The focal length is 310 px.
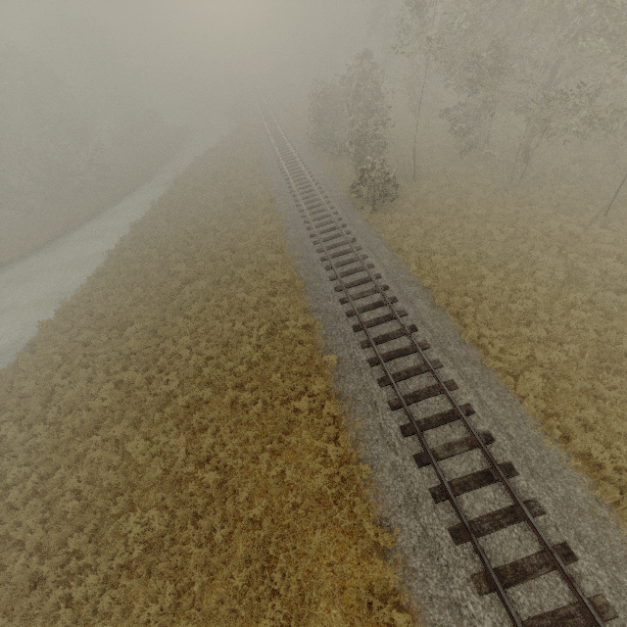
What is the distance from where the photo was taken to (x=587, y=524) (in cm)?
793

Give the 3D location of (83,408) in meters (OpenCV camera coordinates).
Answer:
(-10.65, 4.38, 14.54)

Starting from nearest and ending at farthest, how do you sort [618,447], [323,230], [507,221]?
[618,447]
[507,221]
[323,230]

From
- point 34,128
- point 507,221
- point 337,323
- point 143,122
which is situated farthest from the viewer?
point 143,122

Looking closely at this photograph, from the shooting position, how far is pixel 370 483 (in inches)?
383

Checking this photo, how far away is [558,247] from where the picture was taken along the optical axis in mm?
15719

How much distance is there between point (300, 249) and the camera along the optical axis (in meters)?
20.0

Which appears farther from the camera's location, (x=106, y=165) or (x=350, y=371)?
(x=106, y=165)

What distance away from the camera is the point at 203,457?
38.7 feet

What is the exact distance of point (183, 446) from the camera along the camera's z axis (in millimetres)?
12422

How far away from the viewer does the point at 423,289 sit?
1521cm

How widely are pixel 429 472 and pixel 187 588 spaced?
788cm

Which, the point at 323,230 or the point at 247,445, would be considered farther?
the point at 323,230

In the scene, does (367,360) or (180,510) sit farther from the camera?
(367,360)

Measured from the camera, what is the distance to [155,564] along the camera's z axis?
9.70 metres

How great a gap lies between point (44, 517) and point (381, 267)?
1747 centimetres

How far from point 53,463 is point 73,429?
5.91ft
